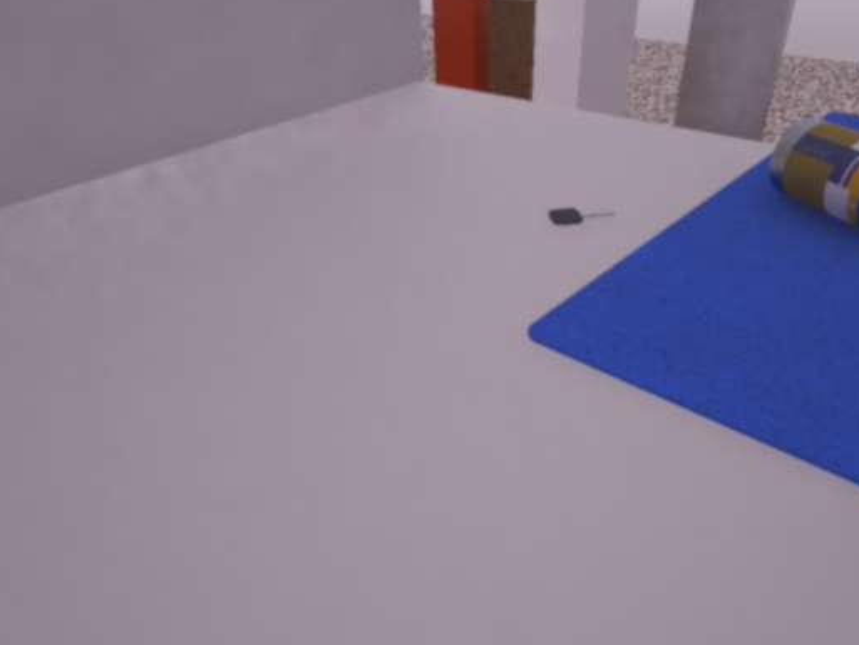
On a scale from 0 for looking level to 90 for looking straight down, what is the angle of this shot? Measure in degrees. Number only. 33
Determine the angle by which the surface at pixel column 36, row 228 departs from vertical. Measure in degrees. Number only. 90
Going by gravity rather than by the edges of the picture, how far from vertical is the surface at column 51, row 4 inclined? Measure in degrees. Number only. 0
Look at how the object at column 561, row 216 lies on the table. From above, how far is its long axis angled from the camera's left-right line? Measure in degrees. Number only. 7
